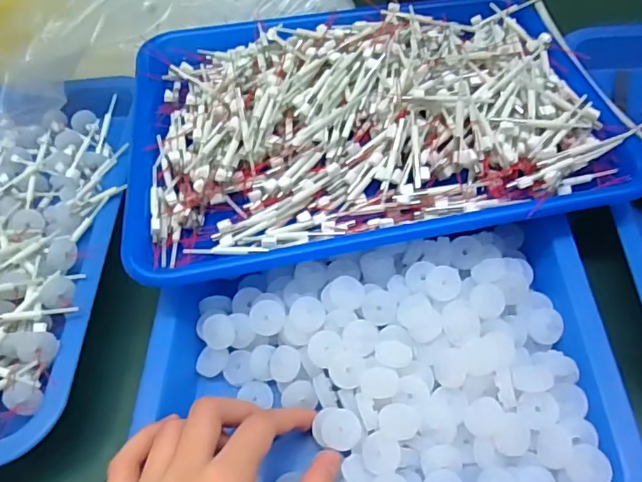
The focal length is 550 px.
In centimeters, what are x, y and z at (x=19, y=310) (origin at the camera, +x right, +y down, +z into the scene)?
(-18.6, 4.3, 35.0)

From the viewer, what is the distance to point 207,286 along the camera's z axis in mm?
367

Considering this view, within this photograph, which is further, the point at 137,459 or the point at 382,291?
the point at 382,291

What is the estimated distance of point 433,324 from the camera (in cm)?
31.7

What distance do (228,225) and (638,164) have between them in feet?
0.86

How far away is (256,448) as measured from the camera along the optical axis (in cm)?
26.7

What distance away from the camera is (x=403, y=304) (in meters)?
0.33

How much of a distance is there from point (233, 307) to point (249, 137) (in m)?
0.11

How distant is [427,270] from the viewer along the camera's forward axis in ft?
1.08

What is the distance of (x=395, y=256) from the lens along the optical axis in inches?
13.93

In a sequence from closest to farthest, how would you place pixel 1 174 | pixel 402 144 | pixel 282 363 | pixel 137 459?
pixel 137 459, pixel 282 363, pixel 402 144, pixel 1 174

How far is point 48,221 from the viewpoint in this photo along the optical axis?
41.1 cm

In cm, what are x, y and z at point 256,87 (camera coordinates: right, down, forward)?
(-4.6, -11.1, 39.5)

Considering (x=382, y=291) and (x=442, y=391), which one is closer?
(x=442, y=391)

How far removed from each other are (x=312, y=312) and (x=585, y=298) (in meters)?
0.16

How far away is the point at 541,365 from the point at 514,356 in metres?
0.02

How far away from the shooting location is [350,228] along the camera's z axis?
1.137 feet

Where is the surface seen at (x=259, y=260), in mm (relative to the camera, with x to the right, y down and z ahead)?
(-36, 12, 327)

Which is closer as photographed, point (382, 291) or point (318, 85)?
point (382, 291)

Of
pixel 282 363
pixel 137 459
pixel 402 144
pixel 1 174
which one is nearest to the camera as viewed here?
pixel 137 459

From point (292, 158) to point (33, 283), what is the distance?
0.19 m

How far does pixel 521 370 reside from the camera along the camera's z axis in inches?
11.62

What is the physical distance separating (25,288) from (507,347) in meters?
0.30
